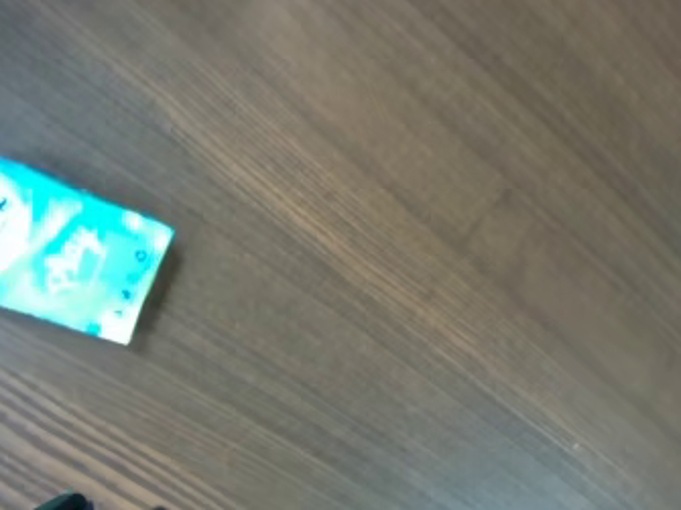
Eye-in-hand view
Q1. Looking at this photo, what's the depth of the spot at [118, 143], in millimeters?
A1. The camera is 312 mm from the spot at [118, 143].

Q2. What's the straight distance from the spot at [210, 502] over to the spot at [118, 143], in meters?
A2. They're about 0.169 m apart.

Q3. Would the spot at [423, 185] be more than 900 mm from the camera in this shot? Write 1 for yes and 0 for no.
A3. 0

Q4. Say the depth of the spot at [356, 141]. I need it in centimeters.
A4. Close to 34.6 cm.

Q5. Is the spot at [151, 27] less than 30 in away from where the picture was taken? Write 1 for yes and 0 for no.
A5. 1

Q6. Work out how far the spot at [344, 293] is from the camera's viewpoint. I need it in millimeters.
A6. About 339 mm from the camera.

